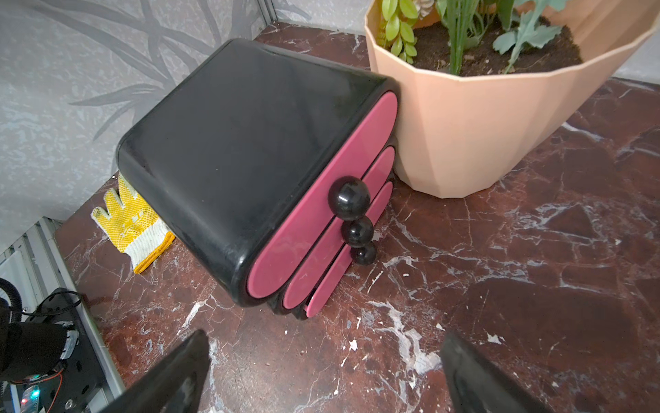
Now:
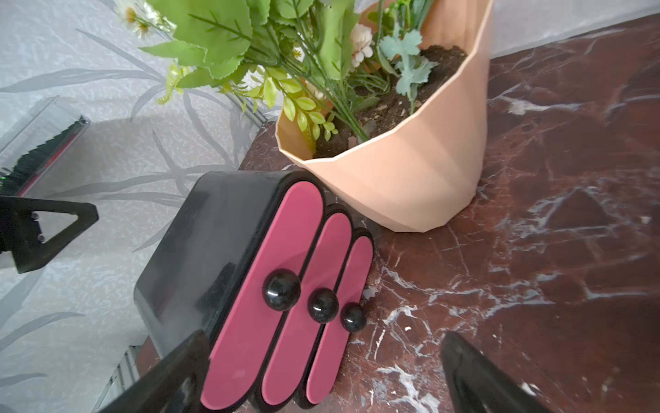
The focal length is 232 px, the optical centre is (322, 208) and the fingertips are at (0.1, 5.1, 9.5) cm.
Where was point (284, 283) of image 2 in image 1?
[358, 192]
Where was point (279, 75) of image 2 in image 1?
out of view
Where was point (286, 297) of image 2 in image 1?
[354, 206]
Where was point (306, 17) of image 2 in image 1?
out of view
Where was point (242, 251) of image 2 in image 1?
[330, 141]
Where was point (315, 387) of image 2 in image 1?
[315, 303]
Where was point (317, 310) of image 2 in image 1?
[353, 232]
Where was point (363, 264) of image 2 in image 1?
[380, 208]
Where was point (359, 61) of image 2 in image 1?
out of view
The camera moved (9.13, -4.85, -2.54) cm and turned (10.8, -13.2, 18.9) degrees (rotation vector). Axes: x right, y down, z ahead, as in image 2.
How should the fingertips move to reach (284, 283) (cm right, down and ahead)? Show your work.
Same point in image 1: (358, 192)
Lens distortion: small
Without the rotation = (358, 192) rotated by (-10.8, 13.2, -18.9) degrees = (415, 215)
Shift in x = 415 - 284 = 131 px
Pixels from centre = 415 - 322 = 93 px
Depth = (focal length * move right - pixels from centre * move ahead) / shift = (232 * 9.13 - 93 * (-2.54)) / 131 = (2118.16 - (-236.22)) / 131 = 2354.38 / 131 = 18.0 cm
Right of the camera ≈ -3.0 cm
Down from the camera ≈ 5.4 cm
From the fingertips = (right, down, depth) - fingertips = (-3.0, 5.4, 18.0) - (0.1, 5.1, 9.5) = (-3.1, 0.3, 8.5) cm
Between the fingers? no
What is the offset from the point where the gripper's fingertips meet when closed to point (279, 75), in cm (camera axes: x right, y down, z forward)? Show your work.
Same point in image 1: out of view, so can't triangulate
Estimated depth ≈ 22.1 cm
Right of the camera ≈ -4.1 cm
Down from the camera ≈ -11.8 cm
From the fingertips = (right, down, depth) - fingertips = (-4.1, -11.8, 22.1) - (0.1, 5.1, 9.5) = (-4.2, -16.9, 12.6) cm
Between the fingers? no
